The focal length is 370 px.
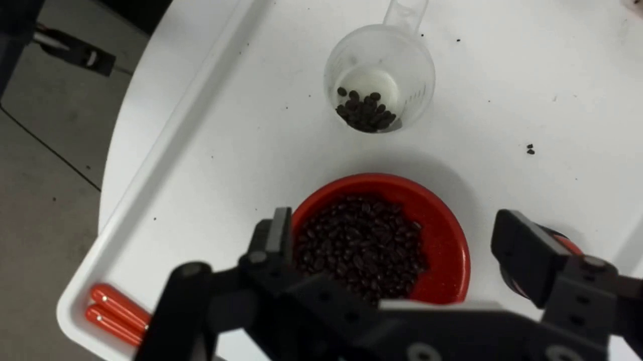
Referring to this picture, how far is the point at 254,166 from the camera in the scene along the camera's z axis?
14.34 inches

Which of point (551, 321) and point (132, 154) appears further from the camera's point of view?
point (132, 154)

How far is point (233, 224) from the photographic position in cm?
36.9

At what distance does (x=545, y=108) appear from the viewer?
0.35m

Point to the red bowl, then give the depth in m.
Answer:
[445,255], 0.325 m

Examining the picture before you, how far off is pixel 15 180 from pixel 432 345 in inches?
55.38

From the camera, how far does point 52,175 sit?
3.664 ft

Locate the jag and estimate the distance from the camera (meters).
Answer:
(379,55), 0.355 meters

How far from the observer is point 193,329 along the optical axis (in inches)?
3.32

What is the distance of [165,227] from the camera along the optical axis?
14.54 inches

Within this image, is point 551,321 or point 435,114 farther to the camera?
point 435,114

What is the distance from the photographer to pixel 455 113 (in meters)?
0.36

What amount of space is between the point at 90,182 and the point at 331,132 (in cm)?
103.8

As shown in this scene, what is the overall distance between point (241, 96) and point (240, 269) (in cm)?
27.4

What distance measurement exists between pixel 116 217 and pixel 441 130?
321mm

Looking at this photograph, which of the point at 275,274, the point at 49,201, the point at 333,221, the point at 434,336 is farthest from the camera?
the point at 49,201

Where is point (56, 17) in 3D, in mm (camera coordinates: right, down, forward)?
(-756, -469, 1059)

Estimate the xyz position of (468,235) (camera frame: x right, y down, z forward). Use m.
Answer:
(0.148, 0.055, 0.365)

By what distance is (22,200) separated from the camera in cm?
112.2
